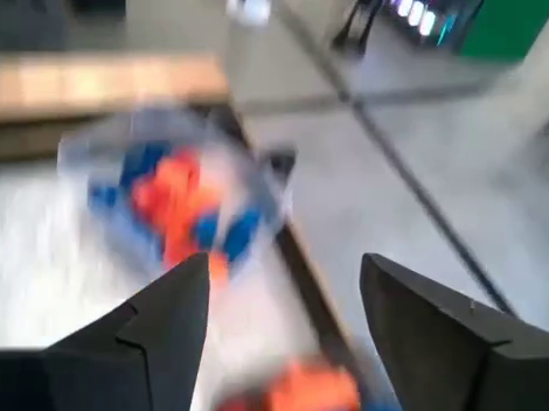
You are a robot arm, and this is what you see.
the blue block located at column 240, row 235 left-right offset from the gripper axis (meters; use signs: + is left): +0.012
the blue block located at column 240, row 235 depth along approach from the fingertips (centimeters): 25.4
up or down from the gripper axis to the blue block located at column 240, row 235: down
